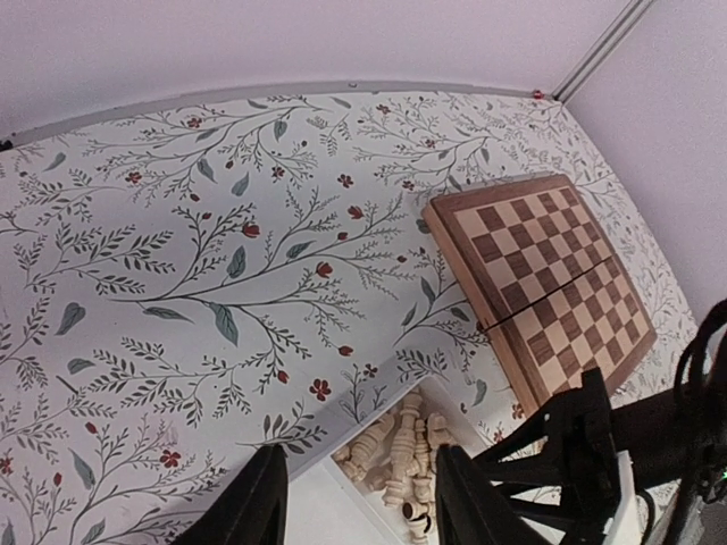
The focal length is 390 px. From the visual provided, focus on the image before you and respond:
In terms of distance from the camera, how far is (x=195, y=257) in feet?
1.001

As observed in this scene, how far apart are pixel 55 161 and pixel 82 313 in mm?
168

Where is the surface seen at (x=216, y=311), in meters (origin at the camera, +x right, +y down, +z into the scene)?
(-0.114, 0.035, 0.291)

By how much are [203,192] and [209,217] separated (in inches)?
1.12

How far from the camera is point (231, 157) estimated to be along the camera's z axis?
0.361 metres

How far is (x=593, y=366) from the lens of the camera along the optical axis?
370 mm

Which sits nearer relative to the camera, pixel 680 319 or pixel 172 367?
pixel 172 367

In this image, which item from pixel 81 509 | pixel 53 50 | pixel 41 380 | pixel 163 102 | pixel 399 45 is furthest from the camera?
pixel 399 45

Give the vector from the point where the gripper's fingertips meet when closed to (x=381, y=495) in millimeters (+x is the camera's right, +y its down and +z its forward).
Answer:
(16, 126, 172)

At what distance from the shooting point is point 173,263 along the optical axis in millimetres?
295

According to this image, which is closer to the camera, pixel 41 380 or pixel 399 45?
pixel 41 380

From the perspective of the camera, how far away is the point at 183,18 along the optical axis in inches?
12.05

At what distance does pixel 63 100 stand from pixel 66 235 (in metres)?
0.168

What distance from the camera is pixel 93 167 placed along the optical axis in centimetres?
30.3

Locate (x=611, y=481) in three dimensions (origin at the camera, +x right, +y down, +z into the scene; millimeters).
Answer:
(137, 117, 158)

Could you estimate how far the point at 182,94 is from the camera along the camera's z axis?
1.277 feet

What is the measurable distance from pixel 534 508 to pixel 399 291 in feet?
0.721

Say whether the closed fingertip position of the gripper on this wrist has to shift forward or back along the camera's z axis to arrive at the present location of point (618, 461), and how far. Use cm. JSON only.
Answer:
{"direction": "forward", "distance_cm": 6.3}

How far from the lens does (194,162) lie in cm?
34.4

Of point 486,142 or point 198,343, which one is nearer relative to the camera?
point 198,343

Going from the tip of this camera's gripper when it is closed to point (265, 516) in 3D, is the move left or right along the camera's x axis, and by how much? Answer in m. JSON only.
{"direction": "left", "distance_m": 0.023}

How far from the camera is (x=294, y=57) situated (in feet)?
1.394

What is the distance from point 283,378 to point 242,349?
39 millimetres

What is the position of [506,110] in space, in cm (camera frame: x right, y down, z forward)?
(24.8, -26.6, 59.1)

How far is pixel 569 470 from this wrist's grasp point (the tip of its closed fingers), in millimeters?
151

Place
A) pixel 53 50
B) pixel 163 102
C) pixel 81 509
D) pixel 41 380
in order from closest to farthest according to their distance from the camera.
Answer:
pixel 81 509 < pixel 41 380 < pixel 53 50 < pixel 163 102

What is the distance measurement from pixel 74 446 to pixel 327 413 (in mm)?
198
